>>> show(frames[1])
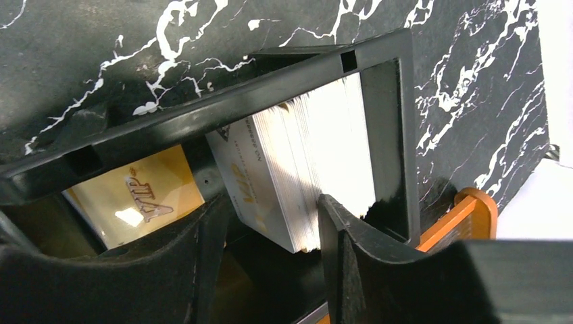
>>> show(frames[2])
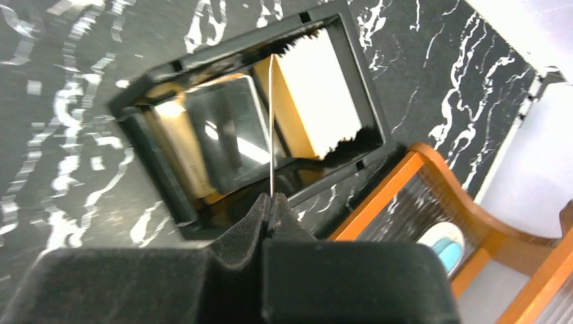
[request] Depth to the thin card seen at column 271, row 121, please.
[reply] 25.4 cm
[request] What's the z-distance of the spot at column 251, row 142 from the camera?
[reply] 26.2 cm
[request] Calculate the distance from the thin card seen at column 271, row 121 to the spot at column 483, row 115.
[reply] 27.6 cm
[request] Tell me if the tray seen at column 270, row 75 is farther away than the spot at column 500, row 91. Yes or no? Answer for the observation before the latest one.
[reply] No
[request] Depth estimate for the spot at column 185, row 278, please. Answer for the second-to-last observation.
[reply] 8.1 cm
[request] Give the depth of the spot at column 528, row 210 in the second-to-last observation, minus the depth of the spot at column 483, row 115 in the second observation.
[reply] 6.9 cm
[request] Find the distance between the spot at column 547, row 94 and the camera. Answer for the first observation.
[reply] 36.8 cm
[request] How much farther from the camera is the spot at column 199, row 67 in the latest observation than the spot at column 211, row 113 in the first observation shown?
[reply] 9.4 cm
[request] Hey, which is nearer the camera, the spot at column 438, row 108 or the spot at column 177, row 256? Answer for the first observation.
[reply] The spot at column 177, row 256
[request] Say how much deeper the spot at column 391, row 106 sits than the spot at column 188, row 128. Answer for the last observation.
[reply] 7.1 cm
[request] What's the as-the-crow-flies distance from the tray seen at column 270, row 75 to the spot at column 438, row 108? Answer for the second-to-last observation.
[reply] 22.4 cm
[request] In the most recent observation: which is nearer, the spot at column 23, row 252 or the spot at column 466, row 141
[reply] The spot at column 23, row 252
